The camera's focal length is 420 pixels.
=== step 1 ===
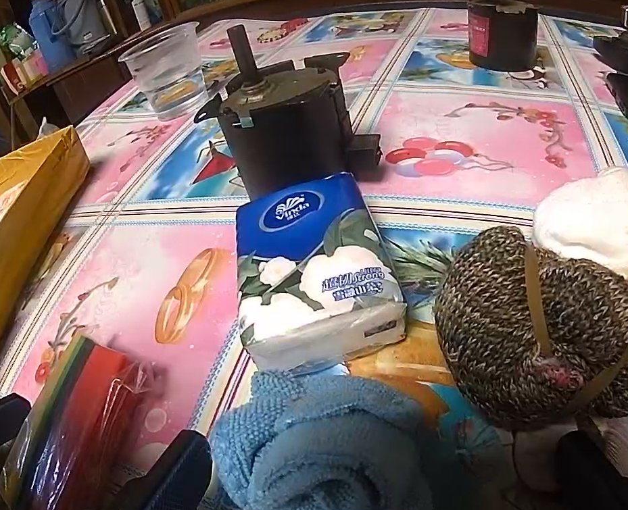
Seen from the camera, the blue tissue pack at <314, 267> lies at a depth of one hundred thirty-eight millimetres.
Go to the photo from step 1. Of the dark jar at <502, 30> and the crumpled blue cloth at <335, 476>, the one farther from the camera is the dark jar.
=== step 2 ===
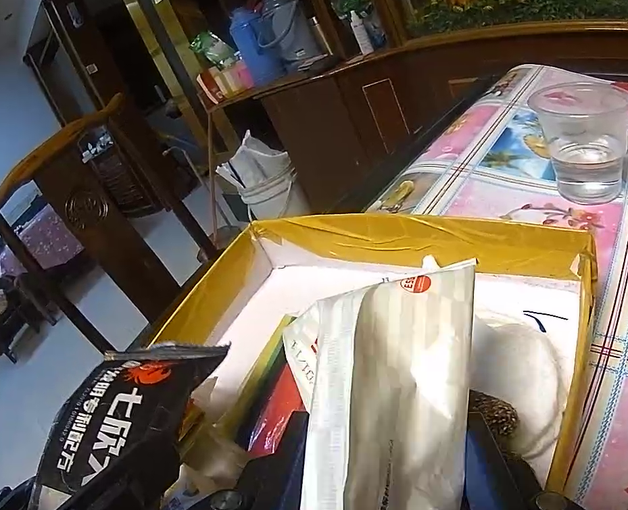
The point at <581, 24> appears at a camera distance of eight hundred thirty-three millimetres.
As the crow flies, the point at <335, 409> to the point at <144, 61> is four thousand one hundred eighty-four millimetres.
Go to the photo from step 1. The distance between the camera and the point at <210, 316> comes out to one hundred seventy millimetres.
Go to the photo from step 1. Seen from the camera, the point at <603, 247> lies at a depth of one hundred twenty-four millimetres.
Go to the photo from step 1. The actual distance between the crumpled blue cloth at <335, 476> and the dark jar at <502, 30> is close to three hundred twenty-three millimetres.
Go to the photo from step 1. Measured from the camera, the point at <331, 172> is one hundred eighty-eight millimetres away.
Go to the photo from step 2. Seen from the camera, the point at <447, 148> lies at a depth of three hundred sixty-nine millimetres.
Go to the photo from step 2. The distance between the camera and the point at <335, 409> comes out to ninety-two millimetres.
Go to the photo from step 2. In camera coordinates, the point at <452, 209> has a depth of two hundred ninety-nine millimetres.
